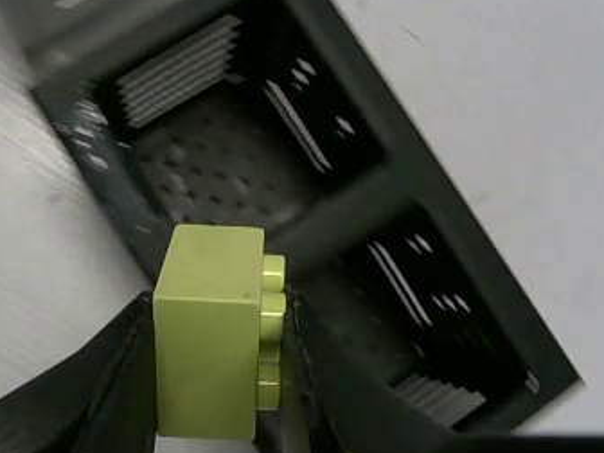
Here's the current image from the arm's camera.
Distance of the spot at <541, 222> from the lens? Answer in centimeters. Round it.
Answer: 40
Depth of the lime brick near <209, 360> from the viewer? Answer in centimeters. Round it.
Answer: 13
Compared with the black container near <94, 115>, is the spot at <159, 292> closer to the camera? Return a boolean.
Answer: True
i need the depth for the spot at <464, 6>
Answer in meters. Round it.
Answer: 0.40
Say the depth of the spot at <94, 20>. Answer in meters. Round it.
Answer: 0.35
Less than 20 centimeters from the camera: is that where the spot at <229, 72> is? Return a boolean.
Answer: False
